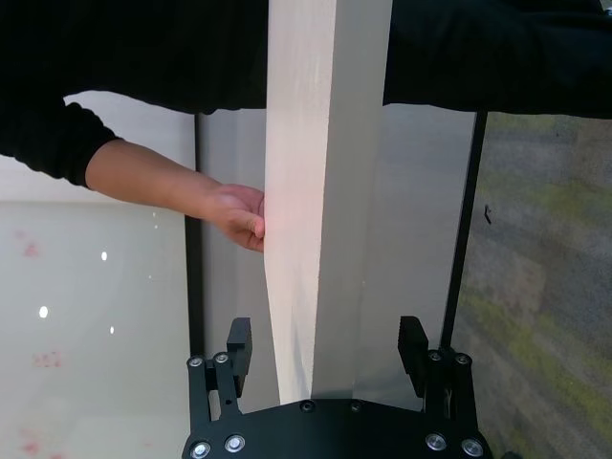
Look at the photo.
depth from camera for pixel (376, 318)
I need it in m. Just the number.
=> 1.51
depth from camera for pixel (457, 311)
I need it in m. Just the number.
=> 1.51
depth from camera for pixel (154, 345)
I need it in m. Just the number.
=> 1.41
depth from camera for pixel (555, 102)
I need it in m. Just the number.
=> 0.61
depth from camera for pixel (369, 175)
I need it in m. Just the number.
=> 0.12
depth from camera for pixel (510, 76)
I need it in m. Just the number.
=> 0.58
